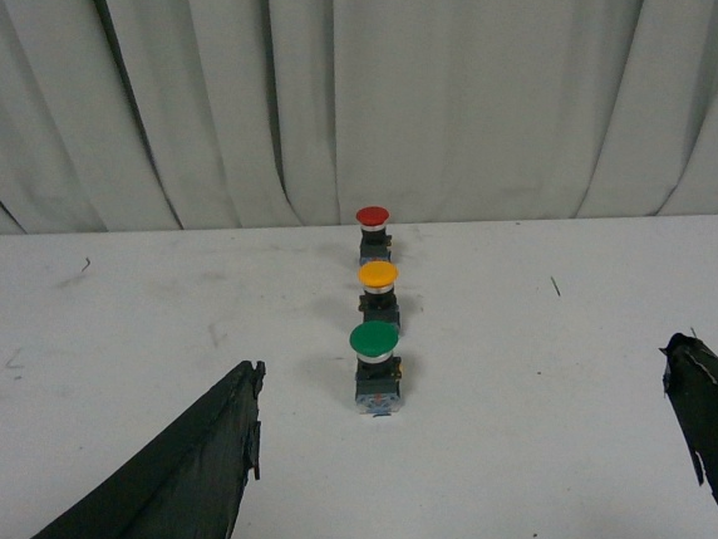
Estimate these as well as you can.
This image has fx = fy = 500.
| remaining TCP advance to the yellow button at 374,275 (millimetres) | 320 |
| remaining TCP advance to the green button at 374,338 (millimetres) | 231 |
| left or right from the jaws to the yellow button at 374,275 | left |
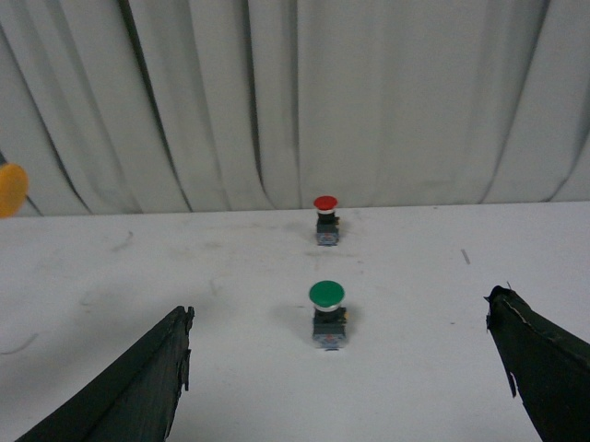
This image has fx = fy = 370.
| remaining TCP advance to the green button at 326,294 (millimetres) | 230 |
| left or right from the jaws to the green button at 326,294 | right |
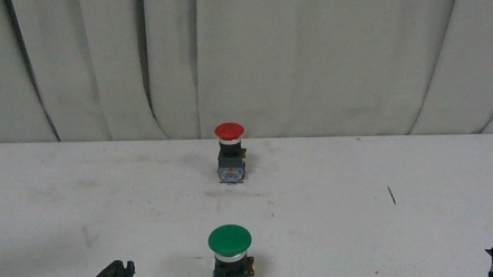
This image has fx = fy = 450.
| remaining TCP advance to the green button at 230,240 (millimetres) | 230 |
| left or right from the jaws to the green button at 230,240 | left |
